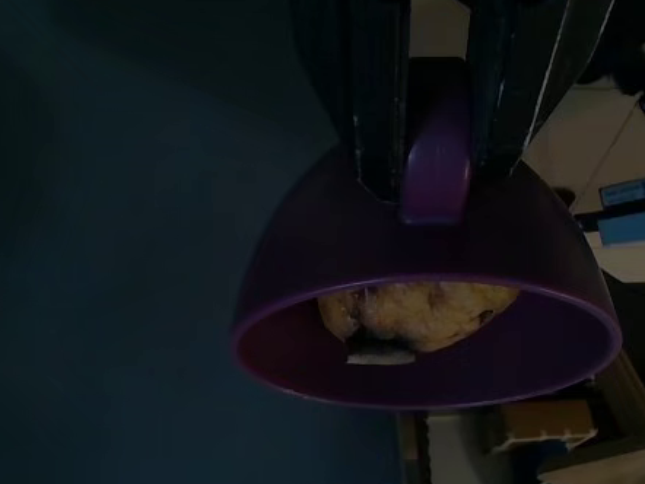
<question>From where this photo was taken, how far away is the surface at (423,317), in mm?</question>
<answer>147</answer>
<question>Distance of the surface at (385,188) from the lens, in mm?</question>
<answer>92</answer>
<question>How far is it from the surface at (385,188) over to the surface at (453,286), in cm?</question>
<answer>5.6</answer>
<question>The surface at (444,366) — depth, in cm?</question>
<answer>17.0</answer>
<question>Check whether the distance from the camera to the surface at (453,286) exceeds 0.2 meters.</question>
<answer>No.</answer>
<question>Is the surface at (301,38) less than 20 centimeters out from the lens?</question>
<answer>Yes.</answer>
